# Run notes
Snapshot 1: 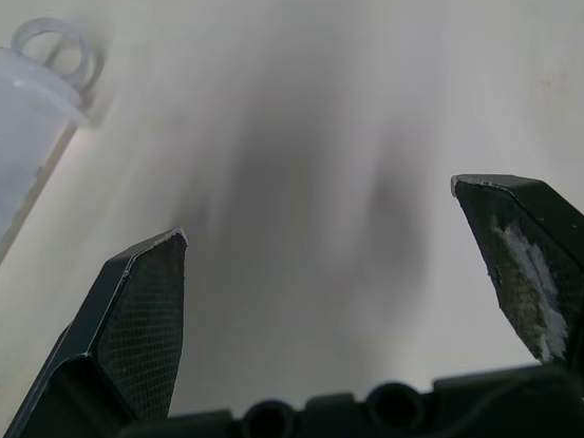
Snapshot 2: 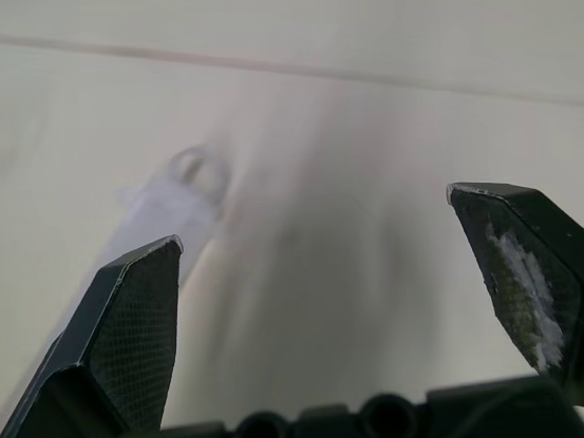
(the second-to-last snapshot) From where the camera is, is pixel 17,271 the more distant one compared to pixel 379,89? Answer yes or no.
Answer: No
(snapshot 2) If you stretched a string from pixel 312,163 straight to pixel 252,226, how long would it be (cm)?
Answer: Roughly 4.8cm.
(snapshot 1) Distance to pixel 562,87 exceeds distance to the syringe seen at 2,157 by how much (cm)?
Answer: 3.2cm more distance.
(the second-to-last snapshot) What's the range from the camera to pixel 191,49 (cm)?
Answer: Approximately 17.7cm.
